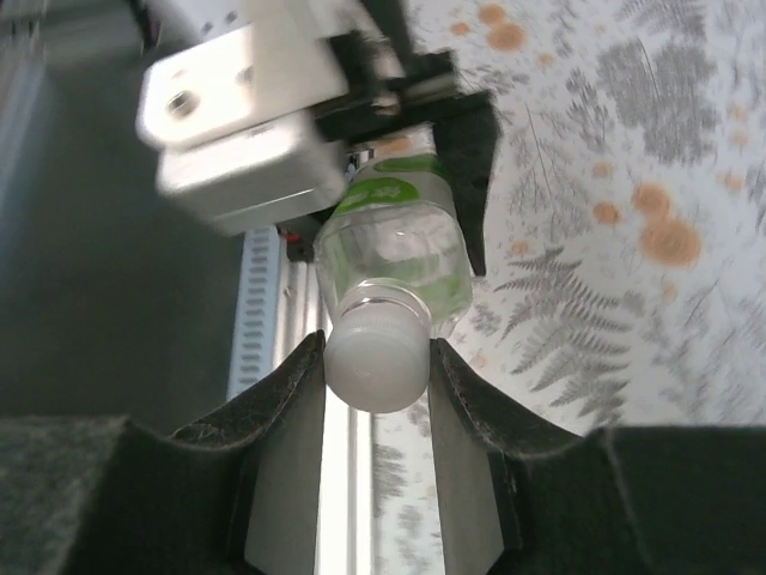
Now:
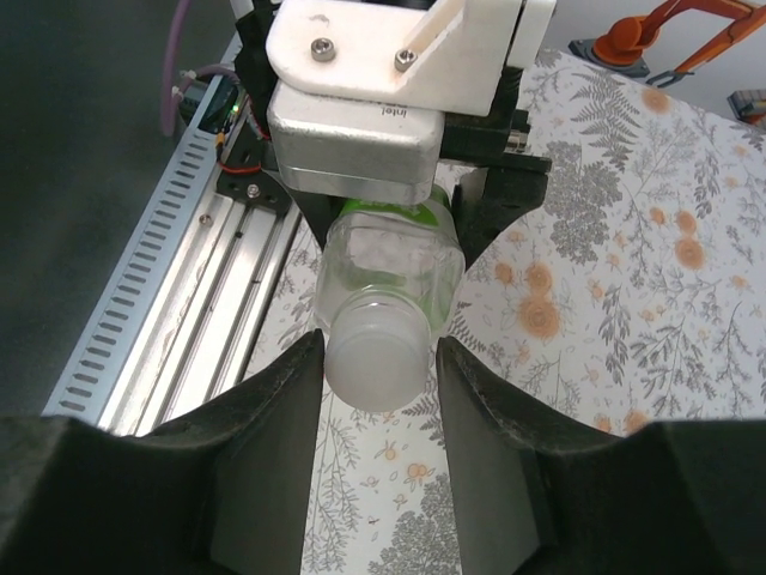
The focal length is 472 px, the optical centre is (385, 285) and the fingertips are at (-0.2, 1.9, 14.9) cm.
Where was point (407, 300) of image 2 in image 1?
[398, 287]
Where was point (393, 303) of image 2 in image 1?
[388, 294]
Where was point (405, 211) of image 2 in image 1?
[383, 197]
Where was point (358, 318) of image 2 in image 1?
[347, 322]
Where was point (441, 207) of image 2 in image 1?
[428, 176]
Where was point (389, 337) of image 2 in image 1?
[377, 337]
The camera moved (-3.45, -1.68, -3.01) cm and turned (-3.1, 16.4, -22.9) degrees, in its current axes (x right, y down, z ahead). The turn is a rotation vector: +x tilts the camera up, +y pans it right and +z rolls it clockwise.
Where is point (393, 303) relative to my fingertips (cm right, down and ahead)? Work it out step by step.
In image 1: (388, 294)
Lens distortion: small
Corrected for the turn = (388, 294) rotated by (3.1, -16.4, 22.9) degrees = (254, 242)
Shift in x = 254 - 393 = -139 px
Pixels from centre = 254 - 385 = -131 px
Depth = (focal length * move right - pixels from centre * move ahead) / shift = (472 * (-3.45) - (-131) * (-3.01)) / (-139) = (-1628.4 - 394.31) / (-139) = -2022.71 / (-139) = 14.6 cm
Right of the camera = (x - centre x) * depth / focal length = (393 - 385) * 14.6 / 472 = 0.2 cm
Down from the camera = (y - centre y) * depth / focal length = (303 - 285) * 14.6 / 472 = 0.6 cm
From the fingertips = (right, down, depth) - fingertips = (0.2, 0.6, 14.6) - (-0.2, 1.9, 14.9) = (0.4, -1.3, -0.3) cm
Between the fingers? maybe
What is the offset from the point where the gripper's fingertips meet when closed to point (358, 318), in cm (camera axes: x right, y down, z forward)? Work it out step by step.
In image 1: (347, 322)
Lens distortion: small
Corrected for the turn = (347, 322) rotated by (3.1, -16.4, 22.9) degrees = (200, 252)
Shift in x = 200 - 358 = -158 px
Pixels from centre = 200 - 385 = -185 px
Depth = (focal length * move right - pixels from centre * move ahead) / shift = (472 * (-3.45) - (-185) * (-3.01)) / (-158) = (-1628.4 - 556.85) / (-158) = -2185.25 / (-158) = 13.8 cm
Right of the camera = (x - centre x) * depth / focal length = (358 - 385) * 13.8 / 472 = -0.8 cm
Down from the camera = (y - centre y) * depth / focal length = (318 - 285) * 13.8 / 472 = 1.0 cm
From the fingertips = (right, down, depth) - fingertips = (-0.8, 1.0, 13.8) - (-0.2, 1.9, 14.9) = (-0.6, -0.9, -1.1) cm
Between the fingers? maybe
